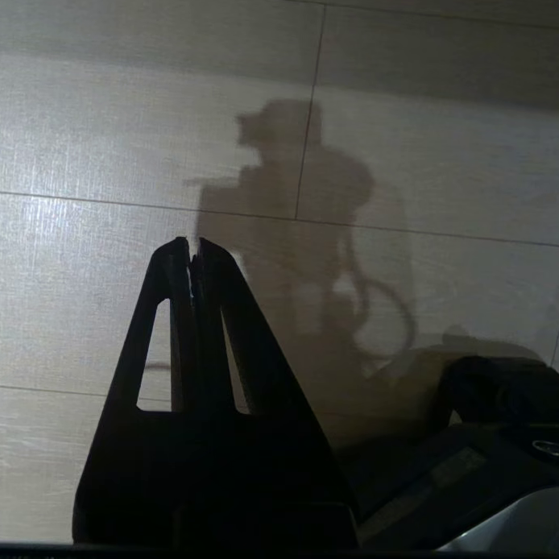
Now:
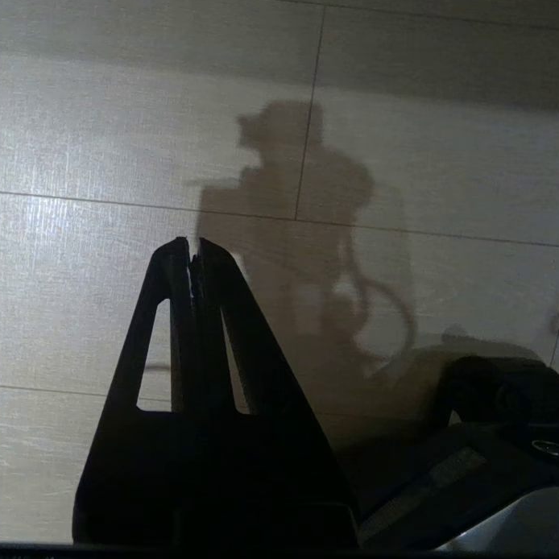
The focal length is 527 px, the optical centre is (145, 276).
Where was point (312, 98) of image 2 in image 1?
[313, 97]
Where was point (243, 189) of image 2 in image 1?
[243, 189]
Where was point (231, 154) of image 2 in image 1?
[231, 153]
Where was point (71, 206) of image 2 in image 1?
[70, 206]
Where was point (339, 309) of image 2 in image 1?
[339, 309]
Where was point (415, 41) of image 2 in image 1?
[415, 40]
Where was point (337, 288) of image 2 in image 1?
[337, 288]
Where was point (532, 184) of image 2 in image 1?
[533, 183]
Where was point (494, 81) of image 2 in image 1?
[494, 80]
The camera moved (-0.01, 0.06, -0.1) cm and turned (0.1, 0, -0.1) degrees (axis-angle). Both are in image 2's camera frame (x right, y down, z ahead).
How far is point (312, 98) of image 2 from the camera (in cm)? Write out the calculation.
Match in image 1: (313, 97)
Lens distortion: small
Corrected for the turn = (313, 97) rotated by (-0.1, 0, 0.1) degrees = (313, 98)
Shift in x = 313 - 312 = 1 px, too small to triangulate
Estimated depth ~ 48.6 cm
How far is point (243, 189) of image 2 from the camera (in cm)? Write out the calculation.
Match in image 1: (243, 189)
Lens distortion: small
Corrected for the turn = (243, 189) rotated by (-0.1, 0, 0.1) degrees = (243, 190)
Shift in y = 190 - 189 = 1 px, too small to triangulate
Estimated depth ~ 50.2 cm
